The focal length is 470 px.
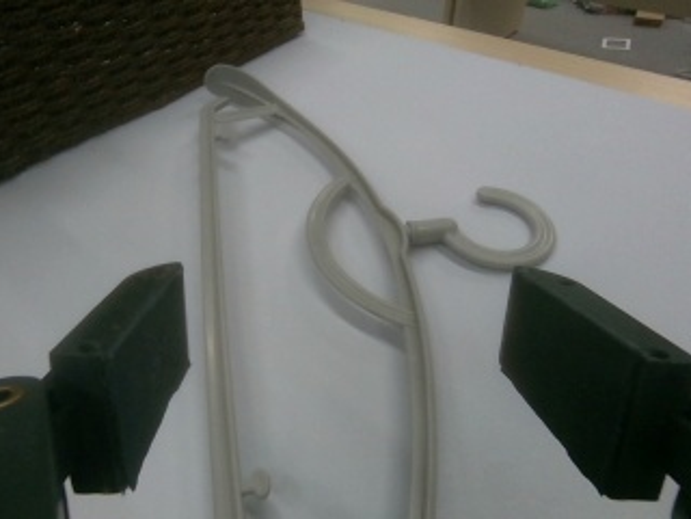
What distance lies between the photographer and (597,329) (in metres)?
0.079

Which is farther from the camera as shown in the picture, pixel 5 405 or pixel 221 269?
pixel 221 269

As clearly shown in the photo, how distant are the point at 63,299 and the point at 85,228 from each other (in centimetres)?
5.7

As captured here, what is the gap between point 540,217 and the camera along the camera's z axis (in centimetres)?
26.5

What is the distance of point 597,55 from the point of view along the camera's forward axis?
70.14 inches

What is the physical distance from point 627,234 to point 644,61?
1.848 meters

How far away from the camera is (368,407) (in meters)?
0.193

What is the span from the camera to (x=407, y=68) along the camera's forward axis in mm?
406

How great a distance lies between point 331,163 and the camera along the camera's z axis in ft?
1.025

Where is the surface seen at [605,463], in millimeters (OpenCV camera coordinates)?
(40, 32, 77)

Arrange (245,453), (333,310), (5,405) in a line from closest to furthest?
(5,405) → (245,453) → (333,310)

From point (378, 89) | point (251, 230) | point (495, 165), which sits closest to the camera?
point (251, 230)

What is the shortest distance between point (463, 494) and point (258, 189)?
0.203 meters

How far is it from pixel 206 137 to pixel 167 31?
10.1 cm

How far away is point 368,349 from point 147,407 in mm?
143

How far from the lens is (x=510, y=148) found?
1.051 feet

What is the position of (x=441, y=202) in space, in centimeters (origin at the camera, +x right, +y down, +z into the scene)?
(5.6, -3.4, 28.3)

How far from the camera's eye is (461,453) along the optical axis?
0.592ft

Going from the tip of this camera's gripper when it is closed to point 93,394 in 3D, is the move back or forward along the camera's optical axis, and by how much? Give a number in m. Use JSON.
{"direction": "back", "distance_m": 0.049}

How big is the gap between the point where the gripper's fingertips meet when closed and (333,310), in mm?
116

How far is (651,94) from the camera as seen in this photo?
15.67 inches

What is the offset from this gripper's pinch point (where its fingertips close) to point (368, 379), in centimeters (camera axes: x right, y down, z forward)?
(1.1, 4.2, 8.9)

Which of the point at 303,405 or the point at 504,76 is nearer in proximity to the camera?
the point at 303,405

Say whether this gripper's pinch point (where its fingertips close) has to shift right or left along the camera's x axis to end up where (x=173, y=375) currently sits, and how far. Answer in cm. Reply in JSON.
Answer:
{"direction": "left", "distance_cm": 3.1}

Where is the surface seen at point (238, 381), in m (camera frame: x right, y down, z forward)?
(-0.047, 0.053, 0.201)

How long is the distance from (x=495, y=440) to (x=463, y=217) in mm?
129

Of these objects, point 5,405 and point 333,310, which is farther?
point 333,310
